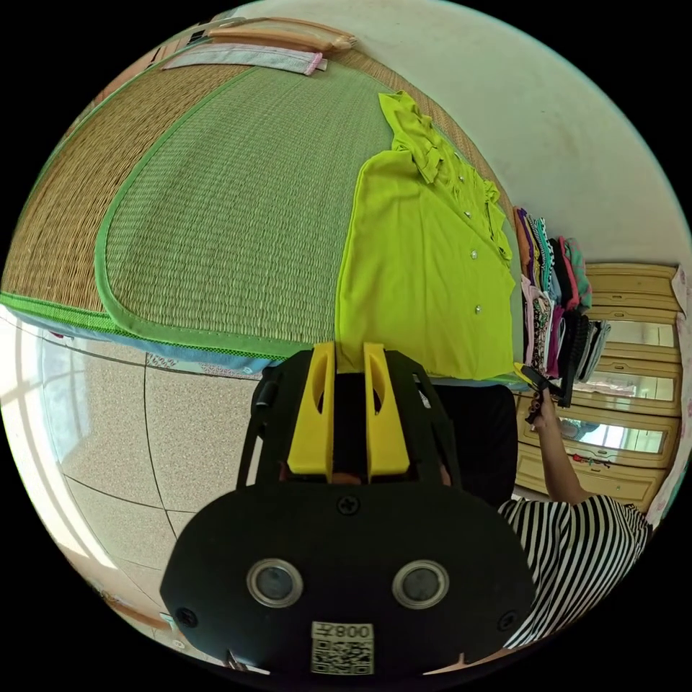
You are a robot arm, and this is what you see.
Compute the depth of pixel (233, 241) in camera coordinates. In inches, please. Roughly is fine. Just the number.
6
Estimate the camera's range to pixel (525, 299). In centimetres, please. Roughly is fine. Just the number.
77
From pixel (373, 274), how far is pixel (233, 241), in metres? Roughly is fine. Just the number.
0.17
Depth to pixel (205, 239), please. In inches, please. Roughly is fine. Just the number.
6
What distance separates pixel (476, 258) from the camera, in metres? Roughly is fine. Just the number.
0.43
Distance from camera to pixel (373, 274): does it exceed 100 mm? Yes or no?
yes
